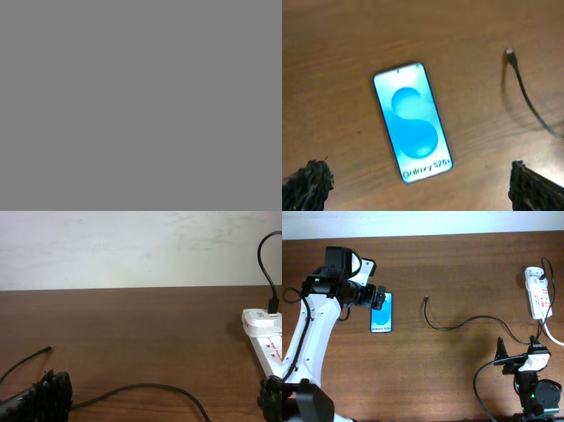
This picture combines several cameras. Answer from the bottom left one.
Which way must you shift to be aligned with the socket @ (280, 350): left or right?
Right
Is the socket @ (280, 350) beyond where the jaws end up after a 0.24 metres advance along their pointing direction? Answer yes or no.
No
